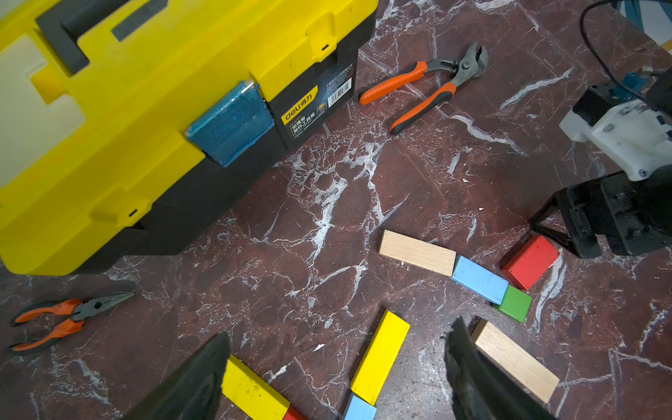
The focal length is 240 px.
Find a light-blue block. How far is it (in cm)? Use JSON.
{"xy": [472, 276], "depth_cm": 28.2}
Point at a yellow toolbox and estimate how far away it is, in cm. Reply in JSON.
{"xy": [159, 98], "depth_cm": 15.5}
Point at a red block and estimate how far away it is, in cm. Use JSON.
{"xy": [533, 260], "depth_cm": 28.3}
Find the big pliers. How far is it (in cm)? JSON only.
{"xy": [470, 67], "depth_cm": 34.1}
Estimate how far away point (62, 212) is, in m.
0.16
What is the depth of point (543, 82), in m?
0.35
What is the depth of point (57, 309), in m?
0.29
